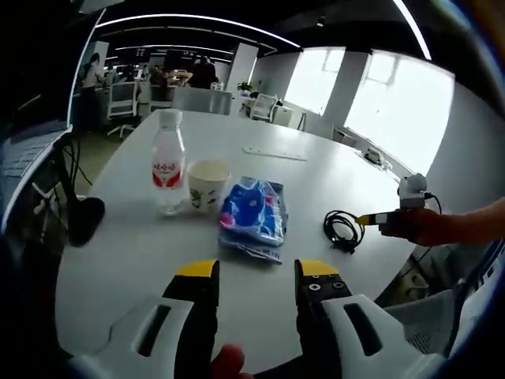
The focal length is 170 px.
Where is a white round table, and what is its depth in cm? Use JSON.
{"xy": [126, 253], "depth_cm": 17.5}
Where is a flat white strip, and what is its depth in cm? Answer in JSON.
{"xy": [272, 152], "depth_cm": 65.2}
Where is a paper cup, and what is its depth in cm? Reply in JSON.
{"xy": [207, 183], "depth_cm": 24.7}
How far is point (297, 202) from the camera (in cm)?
41.1
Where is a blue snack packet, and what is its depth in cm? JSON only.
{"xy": [252, 212], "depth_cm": 30.3}
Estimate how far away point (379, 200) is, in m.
0.60
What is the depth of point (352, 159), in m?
1.08
